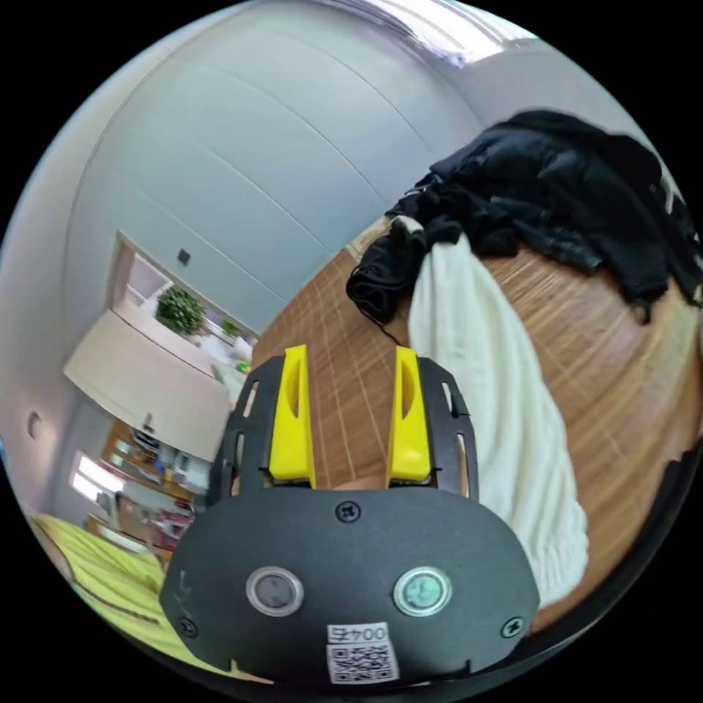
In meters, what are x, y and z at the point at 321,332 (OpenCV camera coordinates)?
(-0.098, -0.079, 0.618)

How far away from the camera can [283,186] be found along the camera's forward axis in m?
0.979

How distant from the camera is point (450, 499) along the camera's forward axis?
0.147 feet

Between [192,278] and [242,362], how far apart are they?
1444 millimetres

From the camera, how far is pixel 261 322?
1.628 metres

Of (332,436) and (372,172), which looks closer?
(332,436)

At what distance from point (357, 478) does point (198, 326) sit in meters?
3.047

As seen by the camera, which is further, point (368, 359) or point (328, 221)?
point (328, 221)

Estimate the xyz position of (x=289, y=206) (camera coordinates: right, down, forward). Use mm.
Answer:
(-410, -975, 1076)

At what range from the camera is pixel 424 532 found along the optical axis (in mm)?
38

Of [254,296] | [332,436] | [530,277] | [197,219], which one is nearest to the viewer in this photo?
[530,277]

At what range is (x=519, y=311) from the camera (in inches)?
9.21

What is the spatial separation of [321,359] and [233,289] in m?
1.309

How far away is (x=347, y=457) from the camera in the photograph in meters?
0.332

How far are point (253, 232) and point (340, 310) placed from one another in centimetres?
109.9

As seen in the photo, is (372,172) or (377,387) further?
(372,172)

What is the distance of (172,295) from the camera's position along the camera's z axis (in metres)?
1.926

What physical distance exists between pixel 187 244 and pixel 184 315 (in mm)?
1433

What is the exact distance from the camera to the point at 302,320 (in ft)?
2.496

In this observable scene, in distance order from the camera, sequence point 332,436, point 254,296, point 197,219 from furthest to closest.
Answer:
1. point 254,296
2. point 197,219
3. point 332,436

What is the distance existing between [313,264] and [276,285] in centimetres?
32.1

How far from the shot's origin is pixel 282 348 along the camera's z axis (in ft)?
2.556

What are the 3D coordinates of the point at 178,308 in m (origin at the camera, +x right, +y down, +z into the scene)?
(-2.179, -0.616, 1.973)
